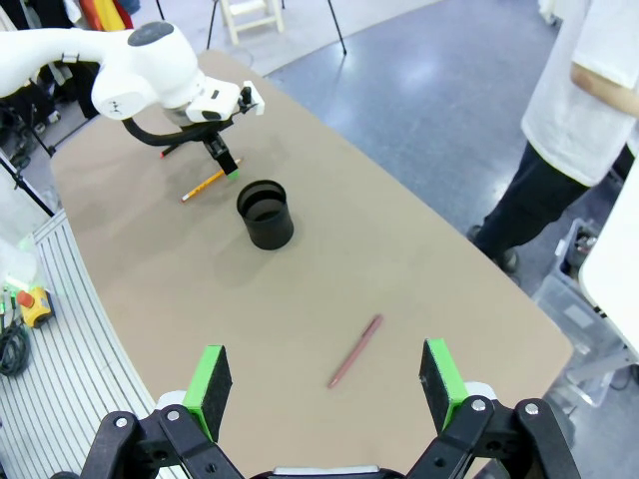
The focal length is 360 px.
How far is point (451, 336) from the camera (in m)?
0.548
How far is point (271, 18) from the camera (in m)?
2.488
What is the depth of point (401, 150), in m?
1.951
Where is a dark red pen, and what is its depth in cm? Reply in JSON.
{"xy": [356, 351], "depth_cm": 54.5}
